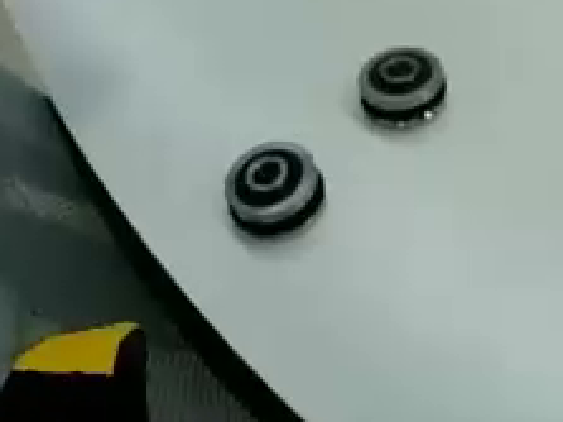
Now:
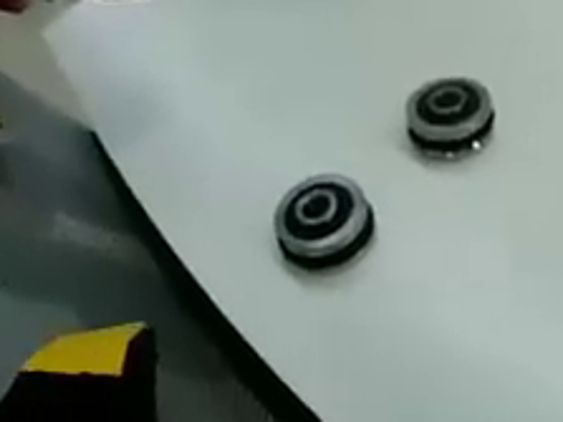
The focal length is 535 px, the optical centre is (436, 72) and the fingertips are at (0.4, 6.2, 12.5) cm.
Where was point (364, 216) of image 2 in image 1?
[314, 183]
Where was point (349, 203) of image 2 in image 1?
[299, 170]
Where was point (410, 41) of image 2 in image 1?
[365, 11]
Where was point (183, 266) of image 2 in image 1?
[136, 235]
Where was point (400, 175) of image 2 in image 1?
[351, 144]
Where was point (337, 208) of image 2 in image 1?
[287, 175]
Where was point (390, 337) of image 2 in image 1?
[341, 306]
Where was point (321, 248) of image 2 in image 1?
[271, 215]
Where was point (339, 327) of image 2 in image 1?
[290, 296]
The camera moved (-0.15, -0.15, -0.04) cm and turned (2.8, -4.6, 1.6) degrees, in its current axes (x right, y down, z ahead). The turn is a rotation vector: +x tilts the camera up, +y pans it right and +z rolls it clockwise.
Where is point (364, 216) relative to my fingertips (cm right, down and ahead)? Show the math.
Match in image 1: (314, 183)
Lens distortion: small
With the camera's turn undone = (314, 183) rotated by (-2.8, 4.6, -1.6) degrees = (361, 212)
Disparity in y = 212 - 216 = -4 px, too small to triangulate
Depth ≈ 21.7 cm
Right of the camera ≈ -3.0 cm
Down from the camera ≈ 6.0 cm
Offset = (right, down, depth) - fingertips = (-3.0, 6.0, 21.7) - (0.4, 6.2, 12.5) = (-3.4, -0.2, 9.2) cm
Is that point where the fingertips would close? no
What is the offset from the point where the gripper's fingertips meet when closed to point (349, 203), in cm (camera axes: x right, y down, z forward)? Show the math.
Match in image 1: (299, 170)
Lens distortion: small
With the camera's turn undone = (299, 170) rotated by (-2.8, 4.6, -1.6) degrees = (346, 199)
Disparity in y = 199 - 203 = -4 px, too small to triangulate
Depth ≈ 22.0 cm
Right of the camera ≈ -3.7 cm
Down from the camera ≈ 5.5 cm
Offset = (right, down, depth) - fingertips = (-3.7, 5.5, 22.0) - (0.4, 6.2, 12.5) = (-4.1, -0.7, 9.5) cm
Is that point where the fingertips would close? no
